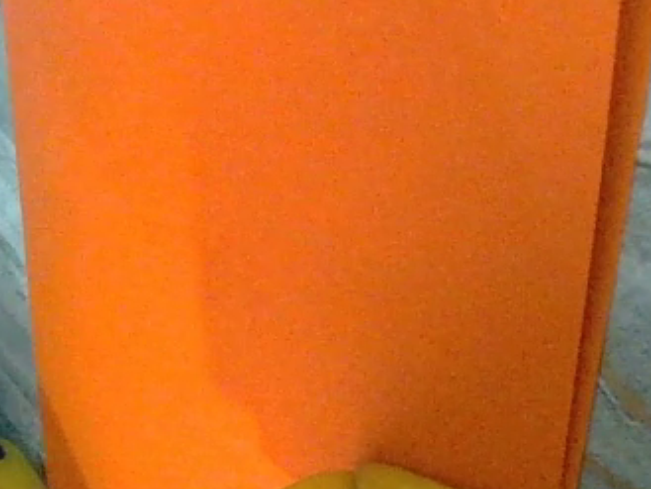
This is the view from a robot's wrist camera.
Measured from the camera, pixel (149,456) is 12 centimeters away.
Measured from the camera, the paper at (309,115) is 9 centimeters away.
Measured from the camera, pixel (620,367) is 7 centimeters away.
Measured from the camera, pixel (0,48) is 14 centimeters away.
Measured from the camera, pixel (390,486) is 9 centimeters away.
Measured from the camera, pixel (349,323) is 9 centimeters away.
